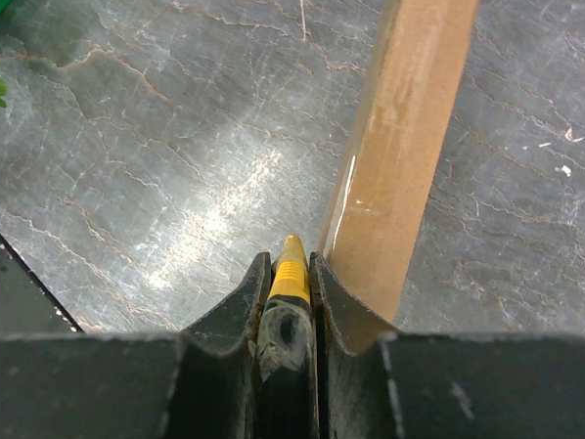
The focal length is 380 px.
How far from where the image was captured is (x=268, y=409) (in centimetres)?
7.6

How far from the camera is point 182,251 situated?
0.987 ft

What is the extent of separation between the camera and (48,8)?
0.32 m

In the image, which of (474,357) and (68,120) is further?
(68,120)

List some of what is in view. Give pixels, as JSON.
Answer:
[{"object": "box", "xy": [406, 148]}]

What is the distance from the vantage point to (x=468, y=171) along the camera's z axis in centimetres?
27.1

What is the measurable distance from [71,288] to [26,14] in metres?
0.23

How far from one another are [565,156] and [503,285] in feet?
0.33

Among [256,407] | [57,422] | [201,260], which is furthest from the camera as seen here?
[201,260]

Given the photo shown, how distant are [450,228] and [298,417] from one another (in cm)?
22.9

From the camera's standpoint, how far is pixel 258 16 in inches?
11.53

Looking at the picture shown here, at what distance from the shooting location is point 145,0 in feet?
1.00

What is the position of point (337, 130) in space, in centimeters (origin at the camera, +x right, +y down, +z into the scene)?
(3.3, -6.6, 28.4)

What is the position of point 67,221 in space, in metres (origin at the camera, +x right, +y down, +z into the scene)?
(-0.185, 0.002, 0.315)

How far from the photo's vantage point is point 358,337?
0.07 m

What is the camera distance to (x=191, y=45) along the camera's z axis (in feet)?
0.98

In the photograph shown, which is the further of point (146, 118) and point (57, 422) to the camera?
point (146, 118)

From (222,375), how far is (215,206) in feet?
0.85
